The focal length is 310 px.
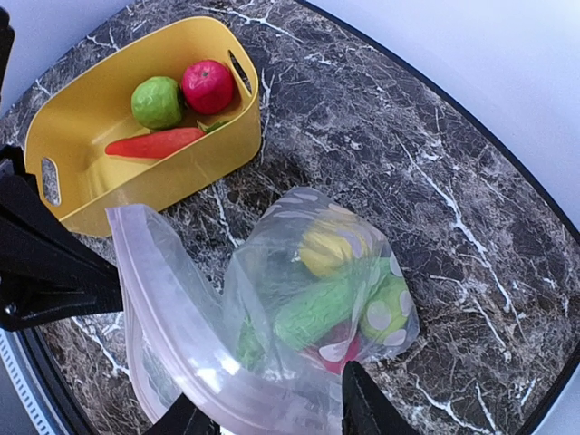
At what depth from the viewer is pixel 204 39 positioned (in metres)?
0.370

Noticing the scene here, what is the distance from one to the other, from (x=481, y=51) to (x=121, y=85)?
513 mm

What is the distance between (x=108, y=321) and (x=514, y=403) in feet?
1.807

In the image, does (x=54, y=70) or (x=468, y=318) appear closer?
(x=468, y=318)

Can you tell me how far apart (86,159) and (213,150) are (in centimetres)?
26.3

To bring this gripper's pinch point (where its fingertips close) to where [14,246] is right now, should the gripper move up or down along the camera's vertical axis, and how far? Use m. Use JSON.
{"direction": "up", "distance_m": 0.041}

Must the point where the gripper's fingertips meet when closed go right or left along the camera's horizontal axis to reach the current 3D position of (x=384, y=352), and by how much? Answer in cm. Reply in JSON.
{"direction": "right", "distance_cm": 10.7}

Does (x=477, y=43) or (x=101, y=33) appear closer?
(x=477, y=43)

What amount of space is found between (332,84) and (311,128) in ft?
0.282

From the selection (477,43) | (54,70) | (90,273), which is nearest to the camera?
(90,273)

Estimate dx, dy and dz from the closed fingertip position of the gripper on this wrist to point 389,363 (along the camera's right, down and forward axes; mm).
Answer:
(123, 115, 221)

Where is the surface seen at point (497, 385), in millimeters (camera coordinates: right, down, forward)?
(275, 212, 287)

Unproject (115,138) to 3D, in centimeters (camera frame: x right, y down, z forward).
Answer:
(-26.0, -12.5, 42.9)

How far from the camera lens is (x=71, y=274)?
101 mm

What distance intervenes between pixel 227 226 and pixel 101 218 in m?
0.153

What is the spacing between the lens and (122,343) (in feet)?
1.130

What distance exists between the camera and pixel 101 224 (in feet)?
1.076

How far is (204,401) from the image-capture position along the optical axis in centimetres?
7.2

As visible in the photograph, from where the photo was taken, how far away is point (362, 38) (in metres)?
0.458

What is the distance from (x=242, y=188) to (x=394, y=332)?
24.7 cm

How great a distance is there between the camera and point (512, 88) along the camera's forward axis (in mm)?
317

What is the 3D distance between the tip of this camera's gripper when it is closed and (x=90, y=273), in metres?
0.084

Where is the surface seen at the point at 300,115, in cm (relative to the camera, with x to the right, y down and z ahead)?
(2.7, -14.3, 41.7)

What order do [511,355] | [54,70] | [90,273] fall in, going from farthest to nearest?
[54,70] > [511,355] > [90,273]

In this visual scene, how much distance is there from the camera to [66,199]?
0.356m

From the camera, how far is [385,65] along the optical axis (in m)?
0.434
